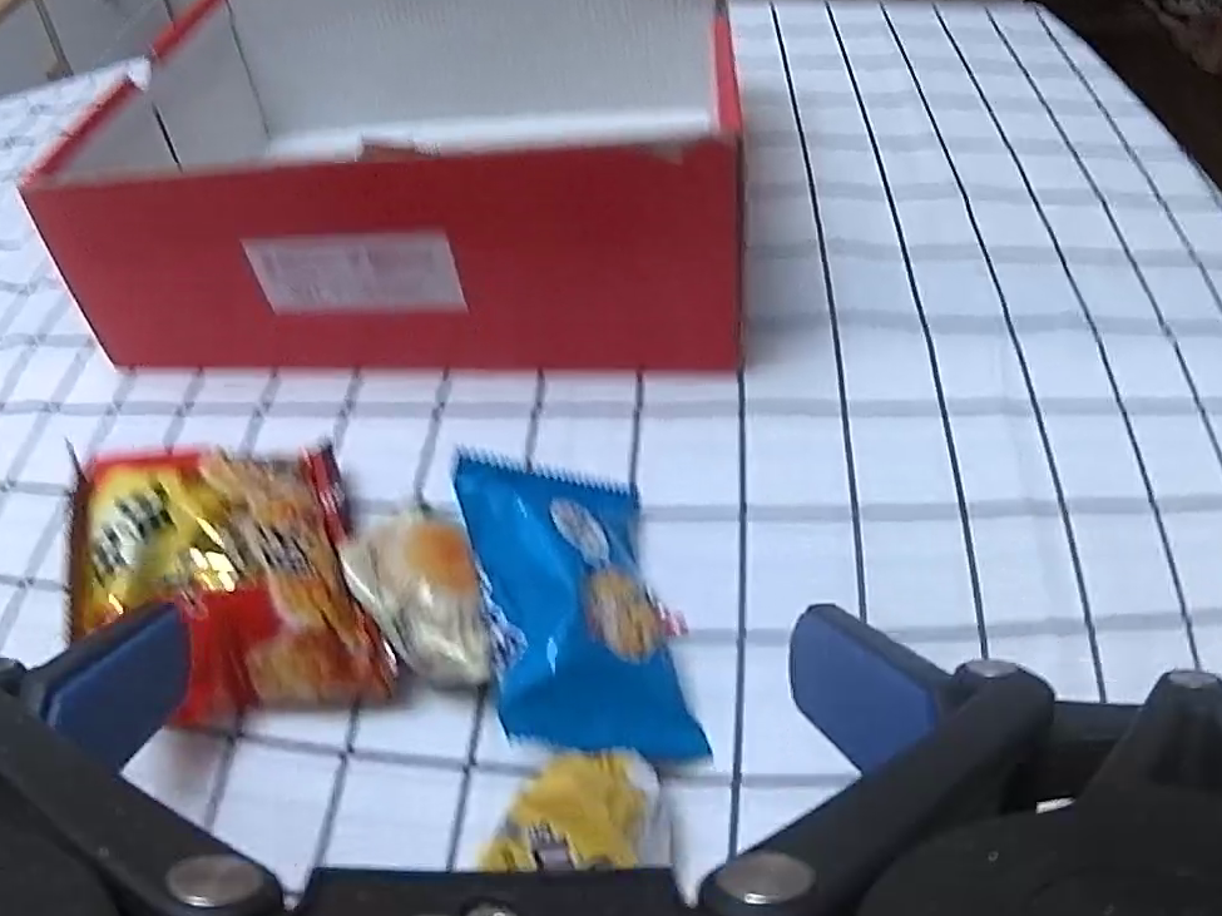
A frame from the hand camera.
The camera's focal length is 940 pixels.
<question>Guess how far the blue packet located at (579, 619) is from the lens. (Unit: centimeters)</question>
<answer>23.7 centimeters</answer>
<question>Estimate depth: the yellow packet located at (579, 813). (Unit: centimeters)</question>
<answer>20.7 centimeters</answer>
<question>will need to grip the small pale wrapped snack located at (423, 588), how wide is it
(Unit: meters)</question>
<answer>0.032 meters</answer>
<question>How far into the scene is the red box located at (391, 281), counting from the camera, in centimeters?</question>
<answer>34.3 centimeters</answer>
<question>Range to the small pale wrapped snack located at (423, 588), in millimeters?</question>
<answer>268 millimeters</answer>
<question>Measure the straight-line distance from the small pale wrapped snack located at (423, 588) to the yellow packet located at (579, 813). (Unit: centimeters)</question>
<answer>8.6 centimeters</answer>
